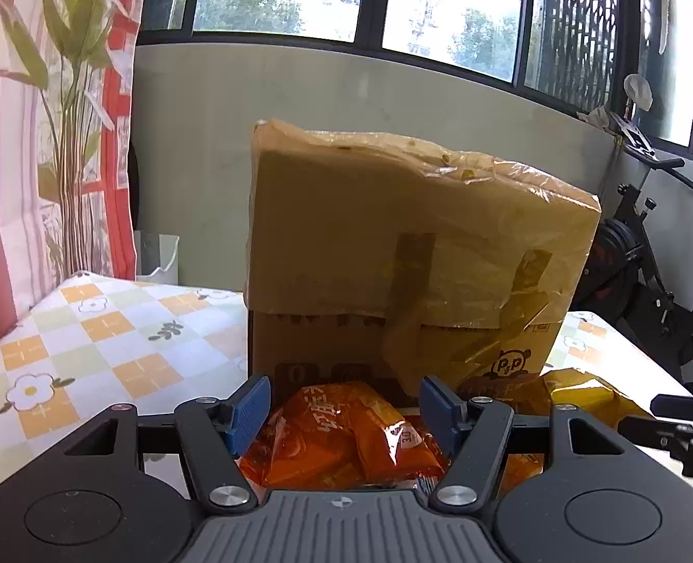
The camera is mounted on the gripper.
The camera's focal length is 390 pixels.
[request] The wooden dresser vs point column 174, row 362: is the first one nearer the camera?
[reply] no wooden dresser in view
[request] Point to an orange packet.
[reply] column 344, row 437
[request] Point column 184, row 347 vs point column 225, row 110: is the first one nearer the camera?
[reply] yes
